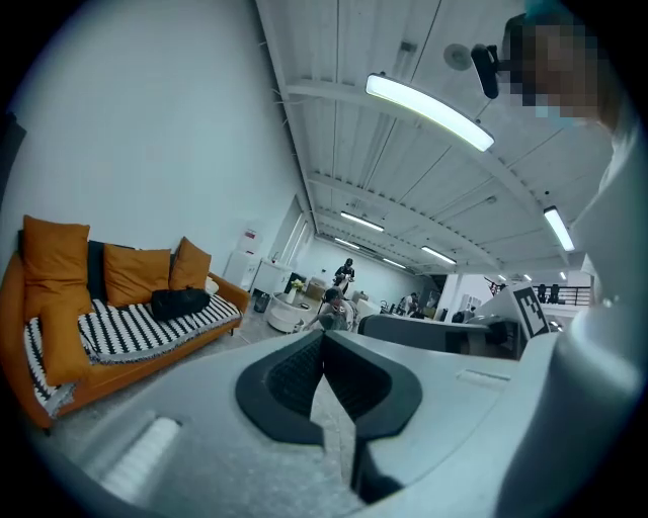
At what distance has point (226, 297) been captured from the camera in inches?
53.94

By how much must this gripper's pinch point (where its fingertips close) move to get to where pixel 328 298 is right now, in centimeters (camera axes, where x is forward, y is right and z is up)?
(202.9, 2.4, -58.7)

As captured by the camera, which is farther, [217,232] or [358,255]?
[358,255]

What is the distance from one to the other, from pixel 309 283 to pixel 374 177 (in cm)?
404.0

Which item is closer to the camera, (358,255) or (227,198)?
(227,198)

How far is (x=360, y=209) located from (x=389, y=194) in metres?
1.178

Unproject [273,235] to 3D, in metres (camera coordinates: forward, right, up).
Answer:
(3.102, -1.109, 0.414)

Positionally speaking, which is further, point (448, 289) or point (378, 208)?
point (448, 289)

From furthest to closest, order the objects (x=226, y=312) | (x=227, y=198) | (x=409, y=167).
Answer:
(x=409, y=167) → (x=227, y=198) → (x=226, y=312)

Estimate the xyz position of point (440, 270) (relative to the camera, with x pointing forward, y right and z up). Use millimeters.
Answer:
(4952, 4343, -607)

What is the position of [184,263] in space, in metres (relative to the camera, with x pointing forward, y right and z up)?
(1.036, -1.227, -0.077)

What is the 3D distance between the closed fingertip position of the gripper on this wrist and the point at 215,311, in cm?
141.6

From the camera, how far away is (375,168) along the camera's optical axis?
2269 millimetres

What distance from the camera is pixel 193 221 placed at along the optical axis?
45.31 inches

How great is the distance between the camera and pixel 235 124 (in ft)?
3.566

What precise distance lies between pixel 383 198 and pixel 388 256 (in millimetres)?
3116

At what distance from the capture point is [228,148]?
46.06 inches

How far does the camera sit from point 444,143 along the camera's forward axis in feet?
4.111

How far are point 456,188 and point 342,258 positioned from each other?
4.418m

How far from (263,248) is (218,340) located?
1.929 m

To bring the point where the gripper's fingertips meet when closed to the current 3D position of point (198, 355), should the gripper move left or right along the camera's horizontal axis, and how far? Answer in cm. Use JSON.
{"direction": "left", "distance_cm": 104.8}

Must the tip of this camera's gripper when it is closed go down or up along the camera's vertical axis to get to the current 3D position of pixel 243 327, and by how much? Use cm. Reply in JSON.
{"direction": "down", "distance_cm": 86.9}

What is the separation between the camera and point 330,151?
227.3 centimetres

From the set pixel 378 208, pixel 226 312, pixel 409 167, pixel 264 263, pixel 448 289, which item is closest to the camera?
pixel 226 312

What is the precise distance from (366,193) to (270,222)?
2021 millimetres

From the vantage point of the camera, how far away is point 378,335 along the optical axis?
0.362 feet

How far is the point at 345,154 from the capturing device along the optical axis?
222.4cm
